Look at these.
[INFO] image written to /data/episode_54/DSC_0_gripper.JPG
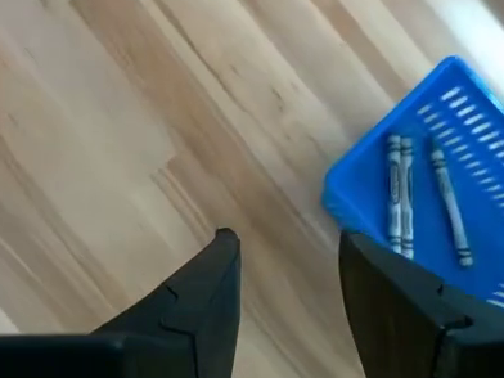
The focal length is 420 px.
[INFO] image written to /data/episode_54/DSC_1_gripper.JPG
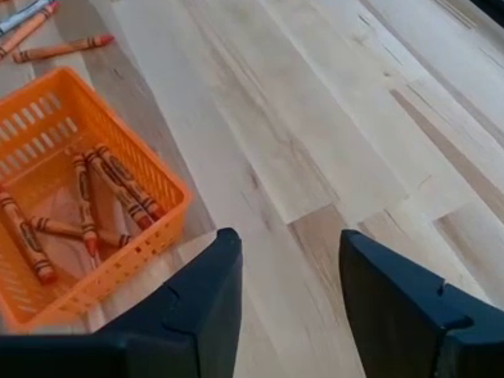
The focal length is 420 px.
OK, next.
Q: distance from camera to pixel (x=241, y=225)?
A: 0.29 m.
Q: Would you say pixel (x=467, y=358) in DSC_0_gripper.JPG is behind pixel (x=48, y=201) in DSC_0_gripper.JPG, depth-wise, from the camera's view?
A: No.
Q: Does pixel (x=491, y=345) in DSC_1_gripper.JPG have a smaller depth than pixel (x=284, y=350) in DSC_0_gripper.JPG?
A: Yes.
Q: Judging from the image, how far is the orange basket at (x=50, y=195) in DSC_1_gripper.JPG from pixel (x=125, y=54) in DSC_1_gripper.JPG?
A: 0.15 m.
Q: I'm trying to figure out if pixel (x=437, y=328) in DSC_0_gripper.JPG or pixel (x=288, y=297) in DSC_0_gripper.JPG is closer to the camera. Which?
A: Pixel (x=437, y=328) in DSC_0_gripper.JPG.
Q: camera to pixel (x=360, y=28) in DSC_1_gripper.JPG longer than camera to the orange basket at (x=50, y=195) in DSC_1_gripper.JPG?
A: Yes.
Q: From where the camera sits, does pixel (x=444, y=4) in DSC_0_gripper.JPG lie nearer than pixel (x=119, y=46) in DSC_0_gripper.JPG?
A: No.
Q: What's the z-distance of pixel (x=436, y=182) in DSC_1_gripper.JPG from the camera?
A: 0.30 m.
